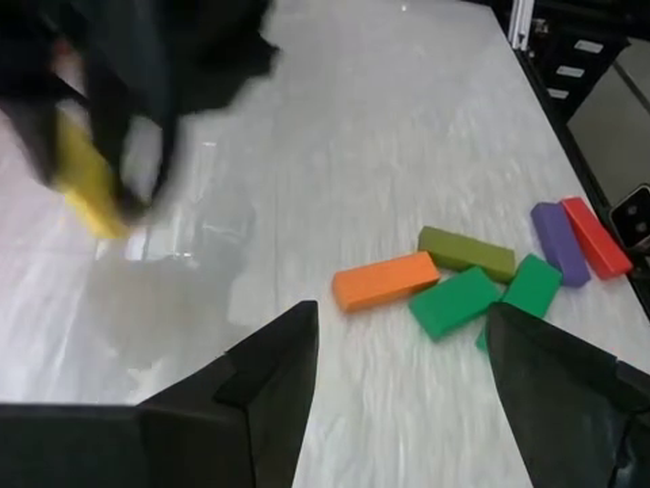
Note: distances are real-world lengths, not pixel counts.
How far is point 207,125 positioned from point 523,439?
13.73 inches

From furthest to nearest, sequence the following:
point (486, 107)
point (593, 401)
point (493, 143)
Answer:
point (486, 107) → point (493, 143) → point (593, 401)

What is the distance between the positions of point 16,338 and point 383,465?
21.4 centimetres

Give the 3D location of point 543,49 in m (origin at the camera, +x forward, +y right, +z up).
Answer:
(0.672, 0.346, 0.307)

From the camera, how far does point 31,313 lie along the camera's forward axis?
0.847 ft

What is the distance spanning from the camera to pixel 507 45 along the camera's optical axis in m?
0.555

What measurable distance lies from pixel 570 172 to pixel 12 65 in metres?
0.439

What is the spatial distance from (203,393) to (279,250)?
24.8 cm

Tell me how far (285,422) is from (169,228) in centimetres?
25.1

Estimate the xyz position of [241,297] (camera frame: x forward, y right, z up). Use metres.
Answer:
(0.285, -0.053, -0.034)

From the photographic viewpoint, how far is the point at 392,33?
1.707ft

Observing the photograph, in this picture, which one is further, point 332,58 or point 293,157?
point 332,58

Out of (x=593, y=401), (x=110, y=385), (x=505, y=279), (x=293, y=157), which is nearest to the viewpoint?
(x=593, y=401)

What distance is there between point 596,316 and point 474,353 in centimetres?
11.4

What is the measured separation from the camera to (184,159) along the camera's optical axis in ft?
1.137

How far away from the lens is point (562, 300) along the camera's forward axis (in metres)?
0.325

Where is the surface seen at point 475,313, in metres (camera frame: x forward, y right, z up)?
(0.290, 0.102, -0.047)

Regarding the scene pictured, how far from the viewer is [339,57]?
1.537 ft

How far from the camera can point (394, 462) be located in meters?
0.240

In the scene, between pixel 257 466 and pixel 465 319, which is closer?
pixel 257 466

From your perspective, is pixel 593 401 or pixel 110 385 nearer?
pixel 593 401

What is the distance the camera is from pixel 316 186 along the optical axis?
35.3cm

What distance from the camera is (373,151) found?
389 mm
